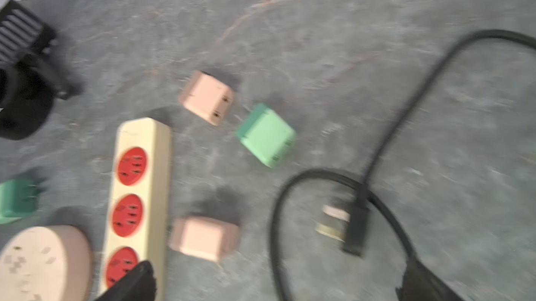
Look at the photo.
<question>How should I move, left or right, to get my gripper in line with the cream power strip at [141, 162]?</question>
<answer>left</answer>
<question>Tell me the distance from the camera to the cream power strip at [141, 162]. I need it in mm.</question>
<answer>260</answer>
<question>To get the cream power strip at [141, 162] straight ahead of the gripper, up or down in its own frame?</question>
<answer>down</answer>
